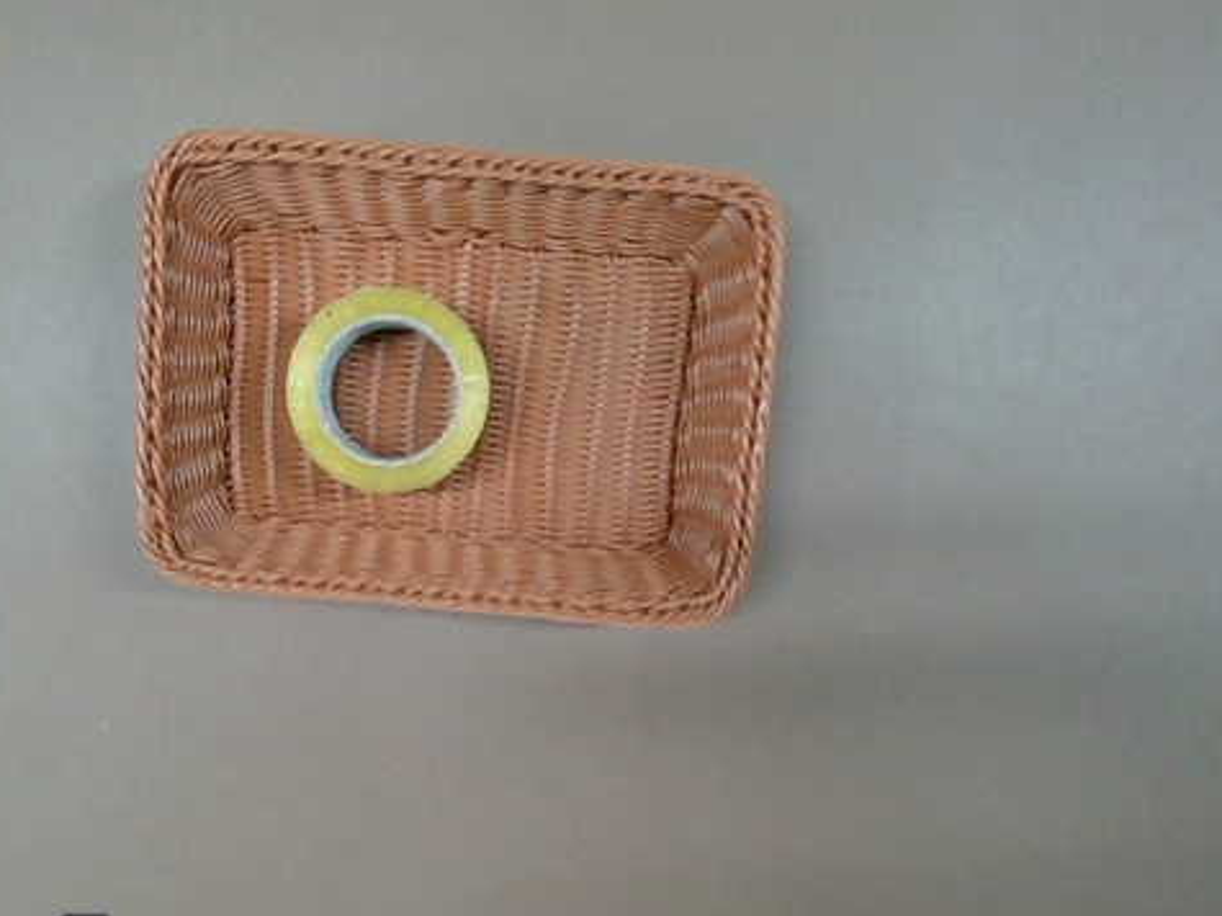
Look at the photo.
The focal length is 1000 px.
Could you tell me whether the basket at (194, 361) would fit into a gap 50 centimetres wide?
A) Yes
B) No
A
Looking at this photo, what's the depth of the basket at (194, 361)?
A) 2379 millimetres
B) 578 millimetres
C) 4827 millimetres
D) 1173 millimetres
B
